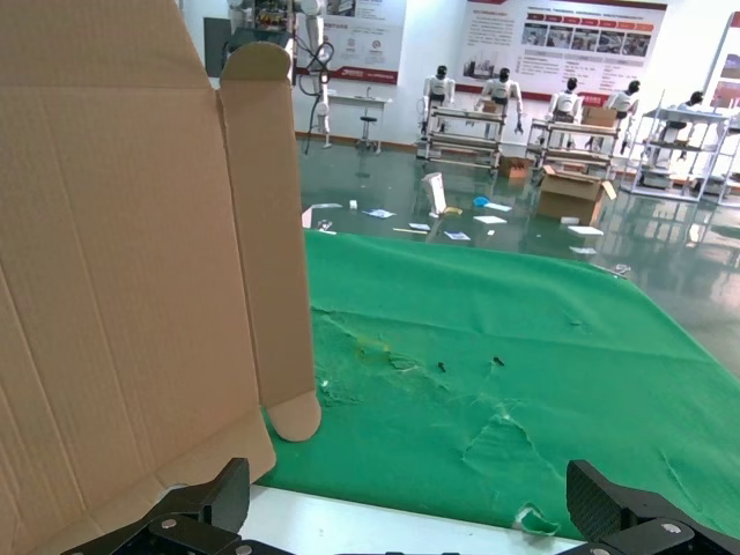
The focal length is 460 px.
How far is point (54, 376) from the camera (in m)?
0.22
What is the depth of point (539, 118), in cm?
612.2
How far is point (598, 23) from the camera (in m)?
5.62
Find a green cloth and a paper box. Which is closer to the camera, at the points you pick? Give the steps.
Green cloth: pixel (597, 380), depth ~ 47.6 cm
Paper box: pixel (594, 116), depth ~ 590.8 cm
Comparison: 47.6 < 590.8
Closer to the camera: green cloth
